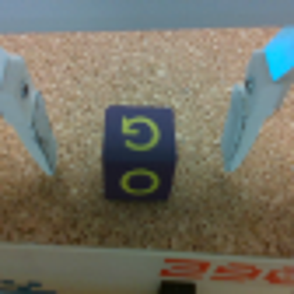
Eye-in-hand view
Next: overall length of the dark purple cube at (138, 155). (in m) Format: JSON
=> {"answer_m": 0.046}
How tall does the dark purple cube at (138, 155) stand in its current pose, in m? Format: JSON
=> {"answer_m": 0.036}
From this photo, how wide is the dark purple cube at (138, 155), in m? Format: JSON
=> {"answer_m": 0.033}
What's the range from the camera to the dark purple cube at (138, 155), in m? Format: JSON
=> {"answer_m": 0.172}
